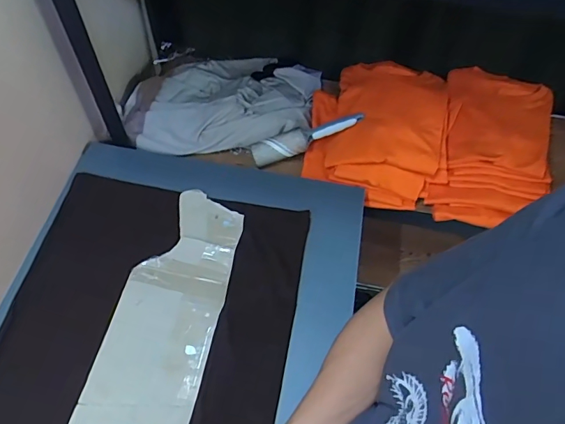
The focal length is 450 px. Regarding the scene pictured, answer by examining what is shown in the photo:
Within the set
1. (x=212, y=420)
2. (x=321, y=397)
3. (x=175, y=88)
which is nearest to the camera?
(x=321, y=397)

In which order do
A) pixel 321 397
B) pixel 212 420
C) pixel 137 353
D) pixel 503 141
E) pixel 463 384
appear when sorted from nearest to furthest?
pixel 463 384 < pixel 321 397 < pixel 212 420 < pixel 137 353 < pixel 503 141

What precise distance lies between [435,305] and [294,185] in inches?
15.97

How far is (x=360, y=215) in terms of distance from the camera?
30.47 inches

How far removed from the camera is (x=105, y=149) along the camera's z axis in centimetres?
82.4

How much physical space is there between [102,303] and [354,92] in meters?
0.61

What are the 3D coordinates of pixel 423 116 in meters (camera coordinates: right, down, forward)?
(0.257, -0.173, 0.817)

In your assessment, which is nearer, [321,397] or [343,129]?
[321,397]

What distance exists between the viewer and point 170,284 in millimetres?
682

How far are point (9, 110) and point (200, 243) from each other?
1.149ft

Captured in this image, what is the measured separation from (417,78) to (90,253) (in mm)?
687

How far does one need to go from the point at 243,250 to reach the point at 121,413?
0.918 feet

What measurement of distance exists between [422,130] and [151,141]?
50.9 cm

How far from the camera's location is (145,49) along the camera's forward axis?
39.16 inches

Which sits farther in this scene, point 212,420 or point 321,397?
point 212,420

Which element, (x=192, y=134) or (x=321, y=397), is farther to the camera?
(x=192, y=134)

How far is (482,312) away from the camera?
1.145 ft

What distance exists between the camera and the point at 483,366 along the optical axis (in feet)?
1.08

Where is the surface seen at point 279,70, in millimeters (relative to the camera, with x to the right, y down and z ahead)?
(-7, -309, 976)

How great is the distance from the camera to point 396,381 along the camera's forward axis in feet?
1.49

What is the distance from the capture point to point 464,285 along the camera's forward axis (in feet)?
1.26

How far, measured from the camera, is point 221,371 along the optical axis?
583 millimetres

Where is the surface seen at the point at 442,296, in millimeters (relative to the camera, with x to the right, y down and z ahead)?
(146, 77, 409)
